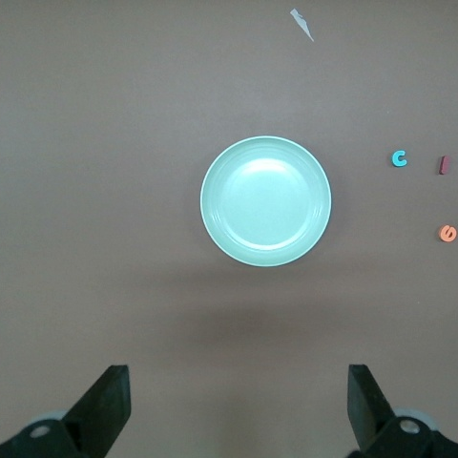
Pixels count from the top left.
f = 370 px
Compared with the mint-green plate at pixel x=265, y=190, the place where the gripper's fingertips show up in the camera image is lower.
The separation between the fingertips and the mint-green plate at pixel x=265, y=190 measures 43.0 cm.
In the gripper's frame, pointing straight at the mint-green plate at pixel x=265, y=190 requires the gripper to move up.
